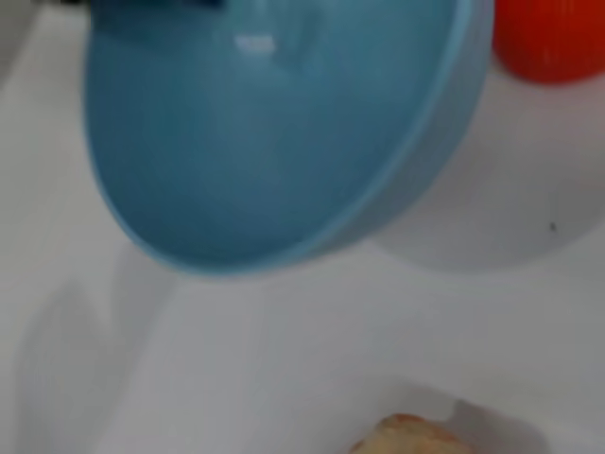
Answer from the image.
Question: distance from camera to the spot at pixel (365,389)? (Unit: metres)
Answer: roughly 0.248 metres

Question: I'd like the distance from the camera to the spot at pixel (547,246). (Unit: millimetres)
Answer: roughly 226 millimetres

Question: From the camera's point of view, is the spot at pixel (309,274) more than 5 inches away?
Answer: yes

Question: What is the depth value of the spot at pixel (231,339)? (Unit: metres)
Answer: roughly 0.300 metres

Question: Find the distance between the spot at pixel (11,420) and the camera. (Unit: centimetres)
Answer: roughly 38.0 centimetres

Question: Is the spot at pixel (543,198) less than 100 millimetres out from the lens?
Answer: no

